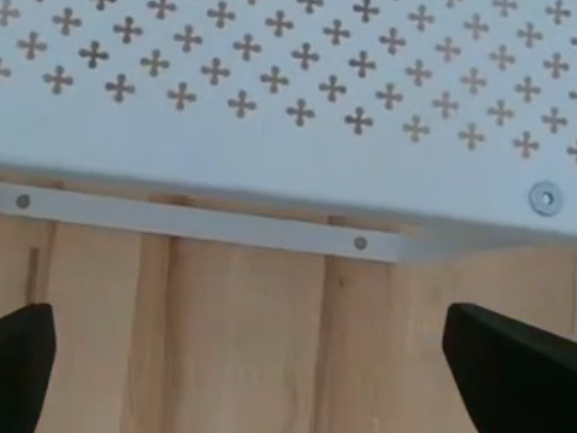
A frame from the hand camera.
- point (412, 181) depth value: 156 mm.
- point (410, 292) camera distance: 299 mm.
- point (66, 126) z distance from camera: 137 mm.
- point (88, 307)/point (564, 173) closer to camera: Point (564, 173).
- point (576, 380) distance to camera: 80 mm.
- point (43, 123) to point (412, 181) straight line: 98 mm.
